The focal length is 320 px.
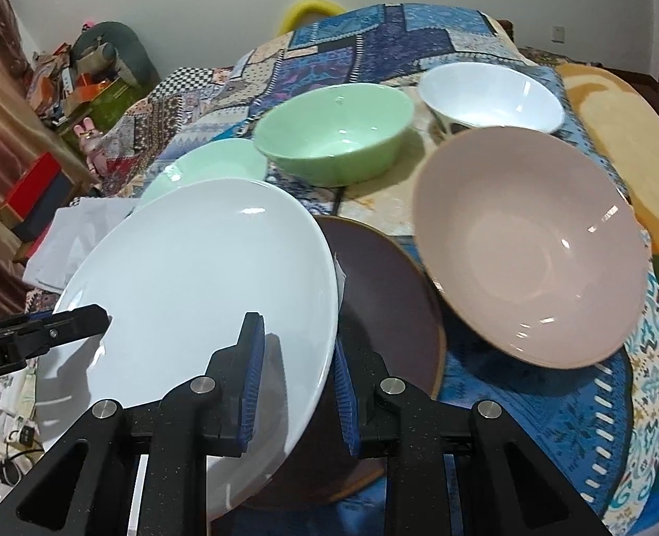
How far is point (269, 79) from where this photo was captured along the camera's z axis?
63.0 centimetres

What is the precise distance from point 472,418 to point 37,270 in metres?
0.919

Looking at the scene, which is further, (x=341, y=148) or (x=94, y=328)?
(x=341, y=148)

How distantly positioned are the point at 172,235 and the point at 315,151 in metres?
0.184

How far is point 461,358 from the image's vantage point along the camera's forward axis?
0.532 ft

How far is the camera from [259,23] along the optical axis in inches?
45.96

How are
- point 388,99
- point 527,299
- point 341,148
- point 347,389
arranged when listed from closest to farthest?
1. point 347,389
2. point 527,299
3. point 388,99
4. point 341,148

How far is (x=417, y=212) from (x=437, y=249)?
0.074 ft

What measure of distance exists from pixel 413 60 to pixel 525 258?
42.3 cm

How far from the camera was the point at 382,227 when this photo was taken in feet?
0.721

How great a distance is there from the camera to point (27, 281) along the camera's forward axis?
56.1 cm

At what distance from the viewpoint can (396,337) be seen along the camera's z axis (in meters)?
0.165

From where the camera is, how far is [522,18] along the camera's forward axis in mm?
980

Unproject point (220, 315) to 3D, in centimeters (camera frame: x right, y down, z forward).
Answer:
(-5.0, 2.2, 14.2)

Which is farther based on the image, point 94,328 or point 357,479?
point 94,328

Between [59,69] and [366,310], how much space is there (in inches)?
75.71

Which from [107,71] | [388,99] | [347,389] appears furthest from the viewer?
[107,71]

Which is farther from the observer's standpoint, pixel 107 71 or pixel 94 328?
pixel 107 71

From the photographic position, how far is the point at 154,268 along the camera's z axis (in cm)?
16.7

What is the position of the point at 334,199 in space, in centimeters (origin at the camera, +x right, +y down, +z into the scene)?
(0.4, -5.3, 24.8)

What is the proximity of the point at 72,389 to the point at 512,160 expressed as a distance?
30.7cm

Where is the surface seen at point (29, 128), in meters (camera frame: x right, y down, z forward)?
(-1.499, -0.692, 0.980)

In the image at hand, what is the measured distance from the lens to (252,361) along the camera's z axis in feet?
0.293
